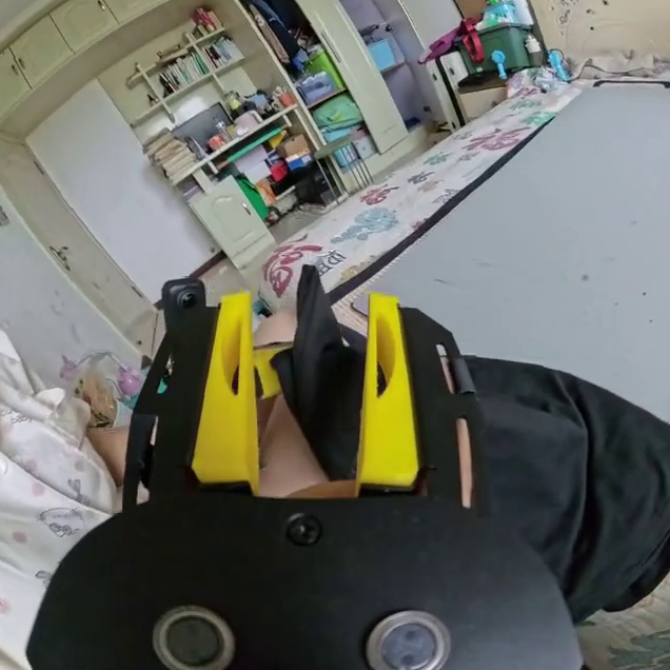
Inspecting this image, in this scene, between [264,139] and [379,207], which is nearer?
[379,207]

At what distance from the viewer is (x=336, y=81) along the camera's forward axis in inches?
102.24

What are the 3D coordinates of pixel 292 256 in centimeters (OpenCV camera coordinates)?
(-17.3, -32.0, 117.7)

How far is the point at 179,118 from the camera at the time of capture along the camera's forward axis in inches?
100.57

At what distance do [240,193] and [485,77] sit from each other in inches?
108.71

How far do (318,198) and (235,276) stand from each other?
1.344 meters

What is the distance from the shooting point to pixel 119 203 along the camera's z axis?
2.822m

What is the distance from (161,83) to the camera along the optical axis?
2.227 metres

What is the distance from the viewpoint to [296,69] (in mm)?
2454

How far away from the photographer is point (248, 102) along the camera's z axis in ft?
8.646

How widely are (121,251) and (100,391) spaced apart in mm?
2556

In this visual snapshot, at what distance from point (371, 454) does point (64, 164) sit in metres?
4.341

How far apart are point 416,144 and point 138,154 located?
3535 mm

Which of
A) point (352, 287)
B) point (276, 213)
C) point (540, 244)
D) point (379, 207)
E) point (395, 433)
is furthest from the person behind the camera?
point (276, 213)

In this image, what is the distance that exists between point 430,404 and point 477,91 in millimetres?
3059

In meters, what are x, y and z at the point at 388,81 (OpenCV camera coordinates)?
(0.776, -3.203, 2.940)

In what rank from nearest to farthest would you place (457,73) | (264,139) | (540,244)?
(540,244) < (457,73) < (264,139)

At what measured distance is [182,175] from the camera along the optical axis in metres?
2.460

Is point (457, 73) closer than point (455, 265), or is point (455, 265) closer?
point (455, 265)

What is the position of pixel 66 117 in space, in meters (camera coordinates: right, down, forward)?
(-3.092, -2.468, 1.928)

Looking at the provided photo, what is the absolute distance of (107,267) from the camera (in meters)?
2.963

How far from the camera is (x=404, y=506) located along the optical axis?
0.173 ft
